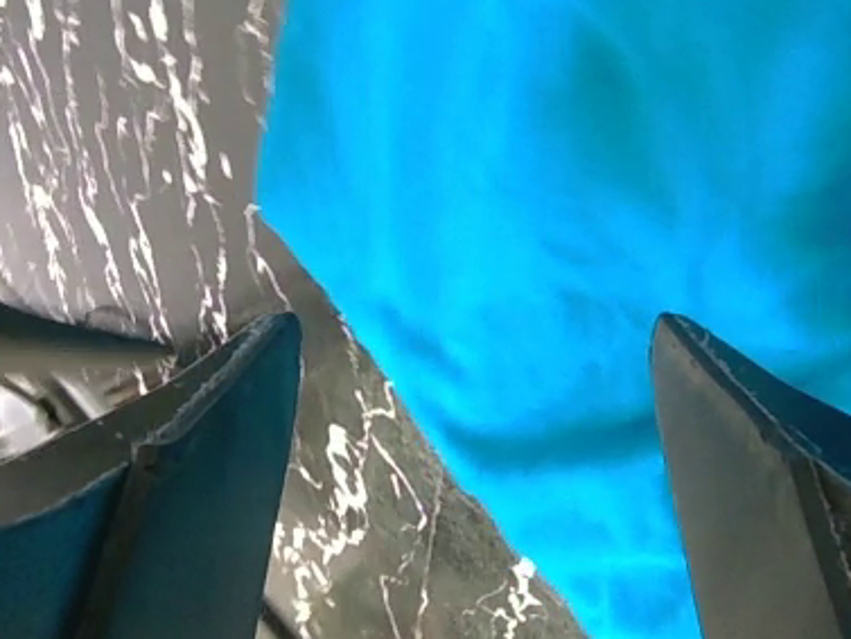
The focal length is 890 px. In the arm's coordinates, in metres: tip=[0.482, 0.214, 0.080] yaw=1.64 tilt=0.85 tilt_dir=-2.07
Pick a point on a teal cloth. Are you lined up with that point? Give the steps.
Teal cloth: pixel (671, 23)
Spot straight below the gripper: (607, 252)
Gap right in the image ≈ 0.013 m
Gap up in the image ≈ 0.048 m
Image right, in the arm's axes = (cos(yaw), sin(yaw)) = (cos(1.64), sin(1.64)) = (-0.069, 0.998)
Image up, in the arm's axes = (-sin(yaw), cos(yaw)) = (-0.998, -0.069)
Move = gap right * image right + gap up * image up = 0.013 * (-0.069, 0.998) + 0.048 * (-0.998, -0.069) = (-0.049, 0.010) m
Target = tip + move = (0.482, 0.214) + (-0.049, 0.010) = (0.433, 0.224) m
Length of the move = sqrt((-0.049)^2 + 0.010^2) = 0.050 m
Lined up (within 0.02 m)? 0.050 >= 0.02, so no
